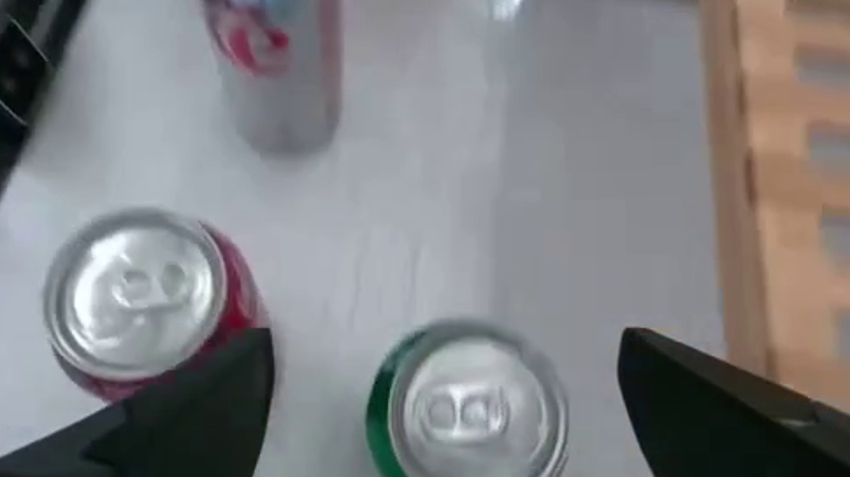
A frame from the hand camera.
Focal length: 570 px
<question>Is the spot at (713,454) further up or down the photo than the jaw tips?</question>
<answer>down</answer>
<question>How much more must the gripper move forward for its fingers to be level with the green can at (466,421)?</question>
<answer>4.6 centimetres</answer>
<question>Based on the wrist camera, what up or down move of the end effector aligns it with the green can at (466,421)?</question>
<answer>down by 4.7 centimetres</answer>
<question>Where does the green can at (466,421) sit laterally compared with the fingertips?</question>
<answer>right by 0.9 centimetres</answer>
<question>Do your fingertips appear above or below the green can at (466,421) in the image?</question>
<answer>above</answer>
